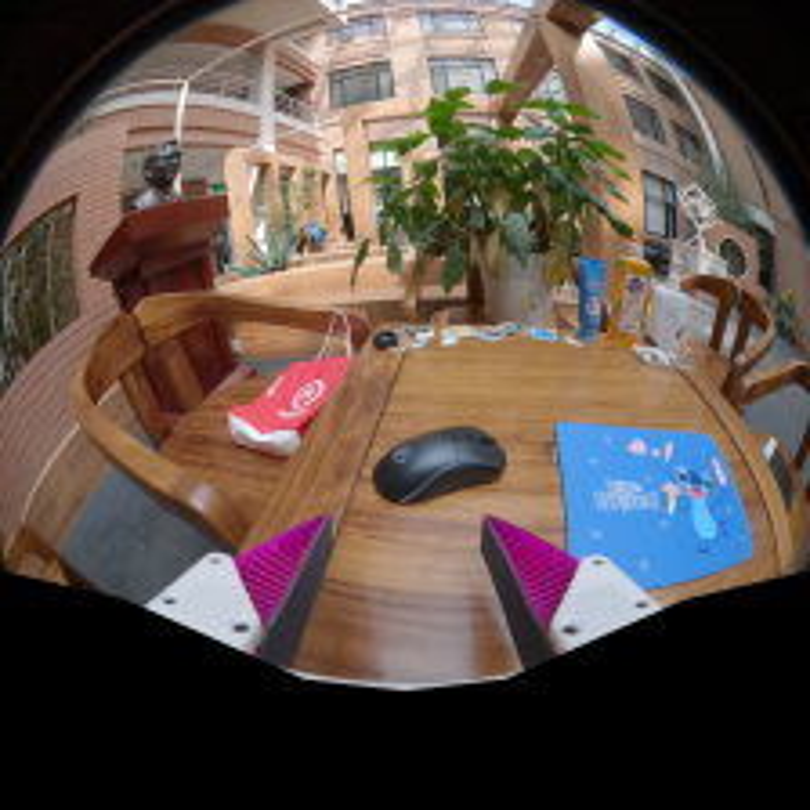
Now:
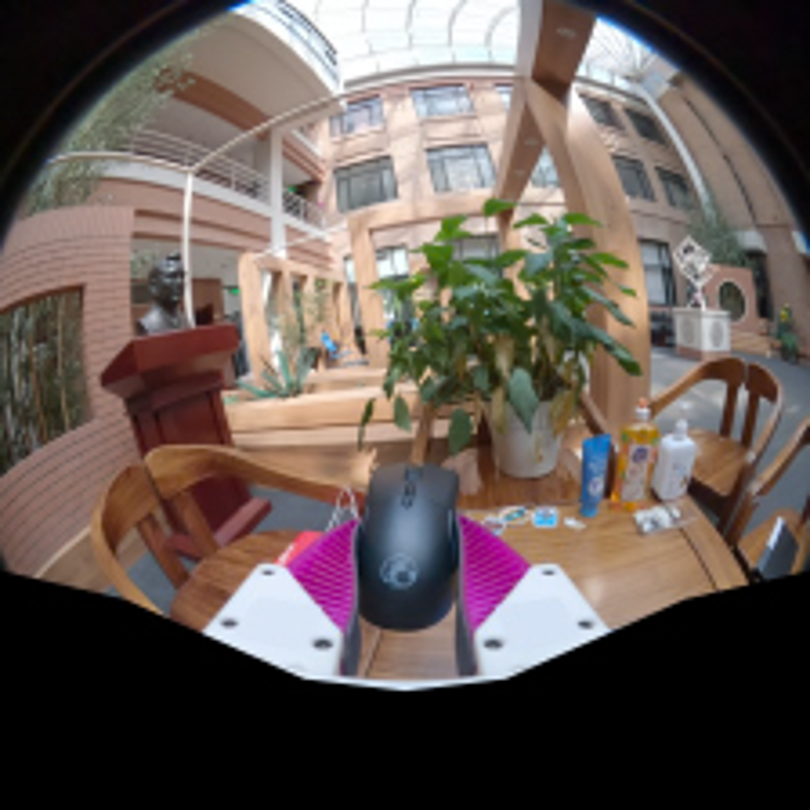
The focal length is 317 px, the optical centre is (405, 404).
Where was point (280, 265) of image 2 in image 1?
[268, 158]
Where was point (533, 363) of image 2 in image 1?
[528, 221]
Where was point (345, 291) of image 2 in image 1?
[334, 181]
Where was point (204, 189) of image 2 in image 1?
[193, 99]
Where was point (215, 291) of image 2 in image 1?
[199, 189]
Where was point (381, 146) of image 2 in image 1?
[380, 53]
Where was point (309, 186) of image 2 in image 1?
[301, 87]
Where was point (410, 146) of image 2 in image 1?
[411, 54]
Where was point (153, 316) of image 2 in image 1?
[146, 196]
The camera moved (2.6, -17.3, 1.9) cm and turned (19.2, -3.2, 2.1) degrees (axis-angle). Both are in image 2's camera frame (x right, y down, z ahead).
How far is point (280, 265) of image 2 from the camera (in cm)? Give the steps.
Match in image 1: (268, 158)
Lens distortion: too large to triangulate
Depth by eye: about 561.5 cm
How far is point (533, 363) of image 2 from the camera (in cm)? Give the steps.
Match in image 1: (528, 221)
Lens distortion: too large to triangulate
Depth by eye: about 94.3 cm
